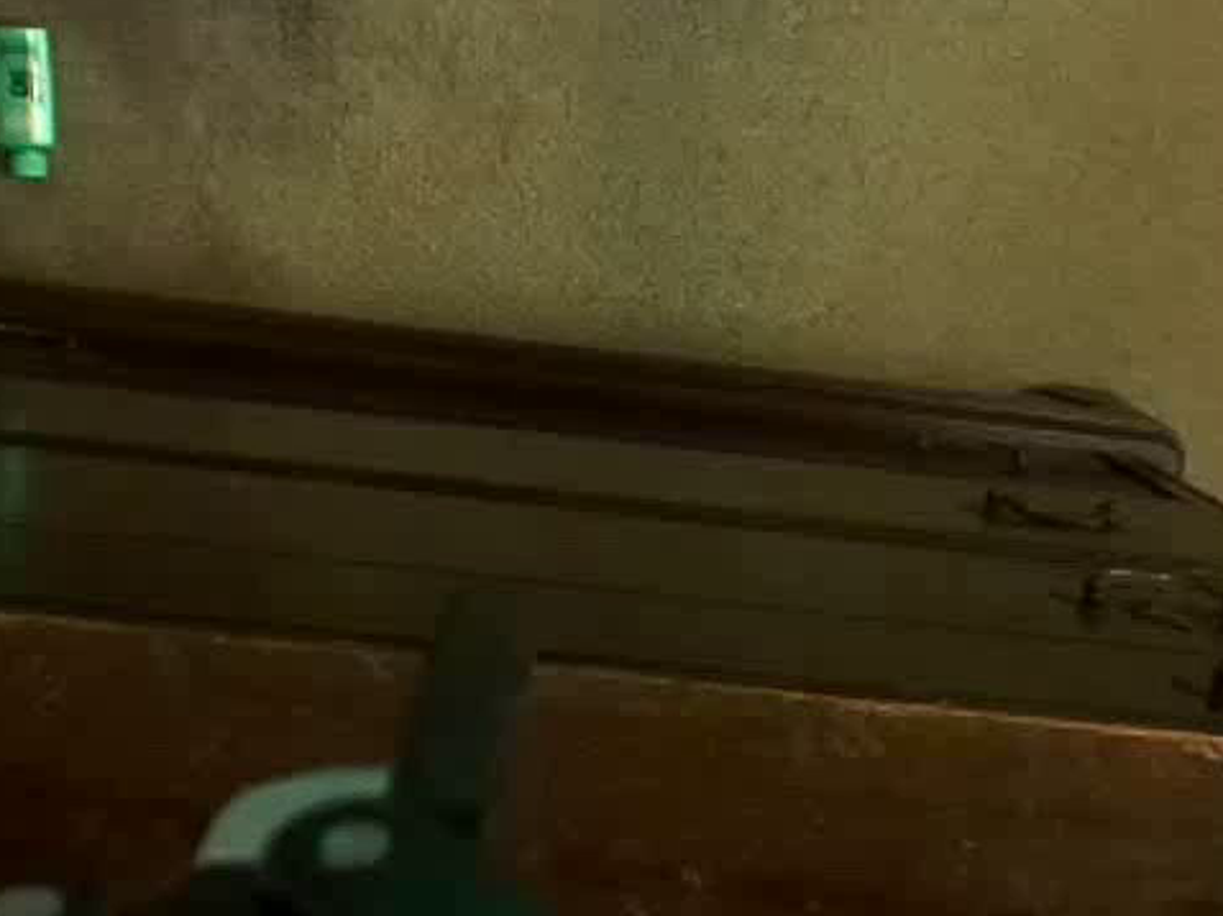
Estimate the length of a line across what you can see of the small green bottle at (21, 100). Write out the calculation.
Actual size ≈ 10.1 cm
Edge pixels: (18, 25), (26, 181)
Size in pixels = √((26 - 18)² + (181 - 25)²) = 156 px
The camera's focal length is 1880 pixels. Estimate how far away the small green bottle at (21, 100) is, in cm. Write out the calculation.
Distance from the camera = focal length · actual size / size in pixels = 1880 · 10.1 / 156 = 121.7 cm
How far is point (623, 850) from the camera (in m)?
0.554
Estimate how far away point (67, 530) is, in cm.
64.8
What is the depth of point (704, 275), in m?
1.289
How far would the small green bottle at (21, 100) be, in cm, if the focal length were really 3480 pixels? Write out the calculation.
Distance from the camera = focal length · actual size / size in pixels = 3480 · 10.1 / 156 = 225.3 cm
